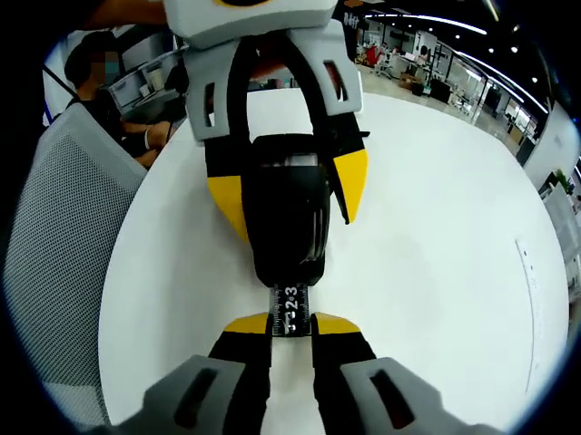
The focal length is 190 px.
Estimate depth: the surface at (160, 178).
Answer:
approx. 0.206 metres
What's the as-the-crow-flies distance from the surface at (289, 349) to the surface at (400, 359)?
Answer:
approx. 0.085 metres
How much distance separates the camera from the surface at (289, 349)?
Answer:
approx. 0.110 metres
how far away is the surface at (415, 178) from the camera in this shot
Answer:
approx. 0.200 metres
Estimate depth: the surface at (152, 276).
Answer:
approx. 0.135 metres
Please give distance of the surface at (408, 332) from the surface at (270, 336).
Answer:
approx. 0.108 metres
Which is at less depth: the surface at (408, 332) or the surface at (270, 336)?
Answer:
the surface at (270, 336)
What depth does the camera see the surface at (400, 359) at?
Answer:
approx. 0.099 metres
